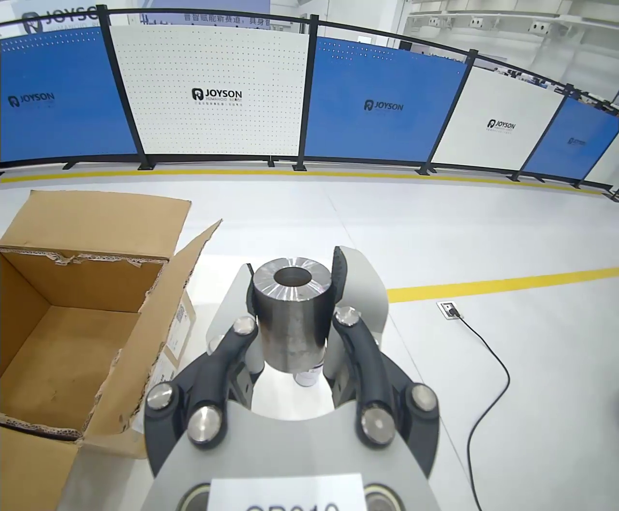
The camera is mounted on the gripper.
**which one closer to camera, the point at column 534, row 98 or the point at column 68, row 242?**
The point at column 68, row 242.

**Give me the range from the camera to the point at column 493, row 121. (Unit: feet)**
7.5 feet.

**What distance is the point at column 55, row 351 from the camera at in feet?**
1.2 feet.

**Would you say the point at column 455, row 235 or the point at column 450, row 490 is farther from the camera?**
The point at column 455, row 235.

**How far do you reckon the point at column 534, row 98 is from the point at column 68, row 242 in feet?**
12.2 feet.

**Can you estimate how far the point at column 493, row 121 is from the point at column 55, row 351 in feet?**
11.5 feet.

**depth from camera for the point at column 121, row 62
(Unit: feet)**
5.3 feet.

